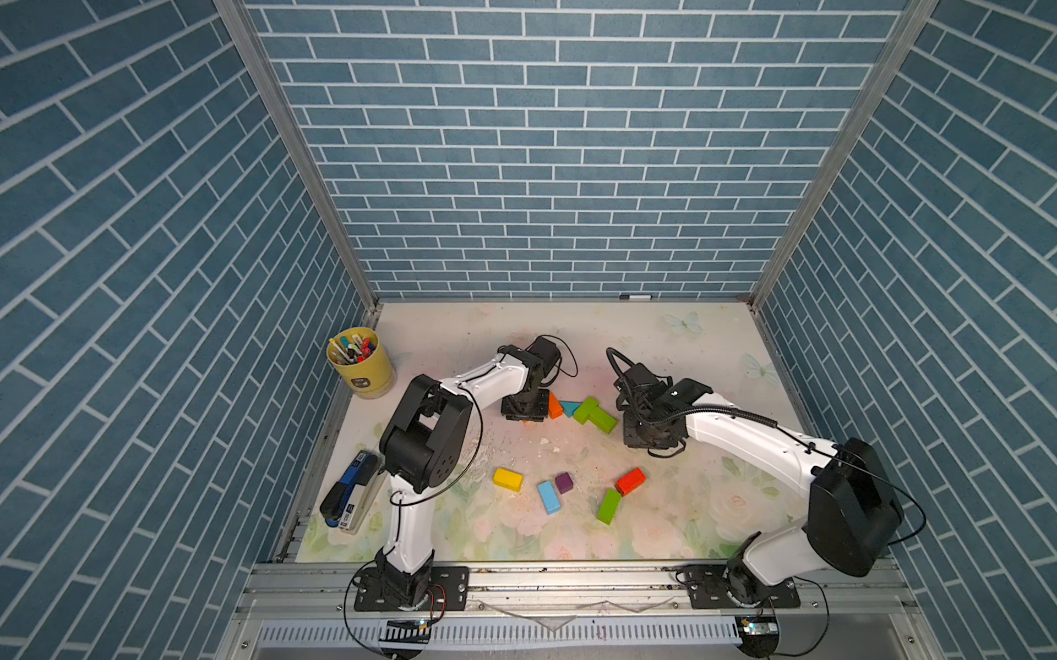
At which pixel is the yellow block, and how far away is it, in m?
(511, 480), 0.871 m
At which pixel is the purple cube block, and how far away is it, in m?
(564, 483), 0.865 m
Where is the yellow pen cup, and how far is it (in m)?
(357, 353), 0.982 m
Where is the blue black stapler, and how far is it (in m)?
(346, 505), 0.813 m
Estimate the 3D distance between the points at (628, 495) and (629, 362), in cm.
29.4
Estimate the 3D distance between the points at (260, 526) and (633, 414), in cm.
75.7
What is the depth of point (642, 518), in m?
0.843
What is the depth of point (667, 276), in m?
1.210
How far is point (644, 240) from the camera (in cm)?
110.9
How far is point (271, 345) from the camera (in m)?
0.819
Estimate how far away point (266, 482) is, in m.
0.806
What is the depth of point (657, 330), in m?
1.172
